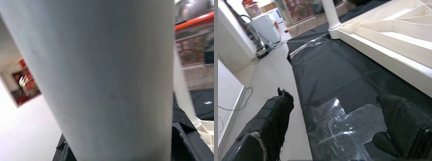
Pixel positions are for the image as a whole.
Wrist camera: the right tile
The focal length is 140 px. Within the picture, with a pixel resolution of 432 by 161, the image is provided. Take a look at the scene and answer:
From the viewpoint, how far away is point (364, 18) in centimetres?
50.1

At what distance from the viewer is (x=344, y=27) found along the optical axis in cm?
48.9

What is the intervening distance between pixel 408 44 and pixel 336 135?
0.737 ft

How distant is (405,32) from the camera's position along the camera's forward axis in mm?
355

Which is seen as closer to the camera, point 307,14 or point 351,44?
point 351,44

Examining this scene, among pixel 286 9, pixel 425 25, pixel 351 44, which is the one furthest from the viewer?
pixel 286 9

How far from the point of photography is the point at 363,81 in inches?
11.12

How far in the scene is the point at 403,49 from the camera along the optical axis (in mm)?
288

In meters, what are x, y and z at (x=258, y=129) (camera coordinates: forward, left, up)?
(0.062, 0.031, -0.022)

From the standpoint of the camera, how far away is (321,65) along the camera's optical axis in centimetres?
40.1

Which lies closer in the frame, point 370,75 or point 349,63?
point 370,75

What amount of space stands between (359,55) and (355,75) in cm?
8.7

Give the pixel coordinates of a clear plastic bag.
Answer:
(341, 128)

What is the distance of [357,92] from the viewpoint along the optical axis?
265 mm

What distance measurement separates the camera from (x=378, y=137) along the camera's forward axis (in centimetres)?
8.9

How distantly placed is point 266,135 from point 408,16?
18.28 inches

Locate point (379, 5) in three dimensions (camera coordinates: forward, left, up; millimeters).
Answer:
(652, -256, 358)

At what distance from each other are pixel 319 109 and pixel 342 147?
0.090 metres
